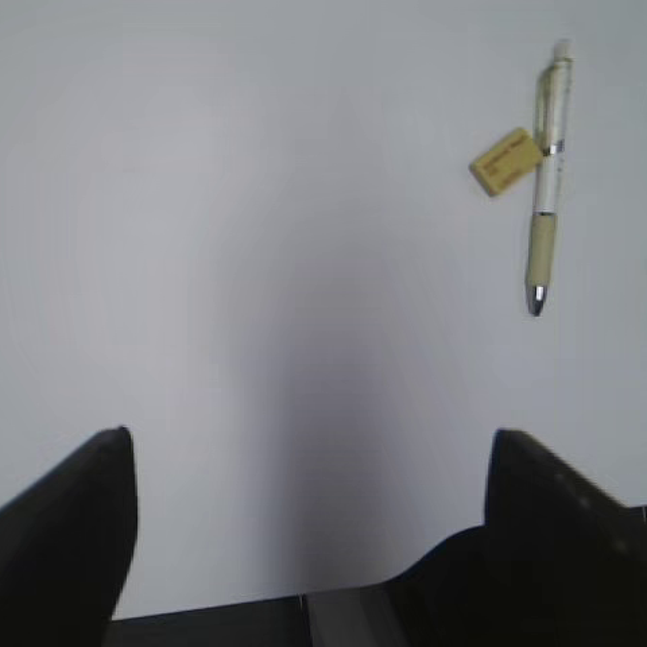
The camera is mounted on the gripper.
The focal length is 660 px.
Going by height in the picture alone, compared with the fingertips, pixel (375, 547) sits lower.
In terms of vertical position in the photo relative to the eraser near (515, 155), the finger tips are further down.
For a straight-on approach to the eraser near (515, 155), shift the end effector 0.108 m right and 0.020 m up.
